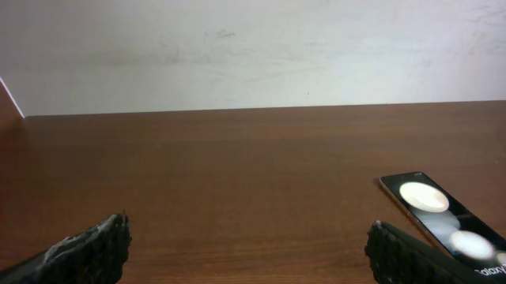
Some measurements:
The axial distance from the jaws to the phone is 14.5cm.
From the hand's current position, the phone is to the right.
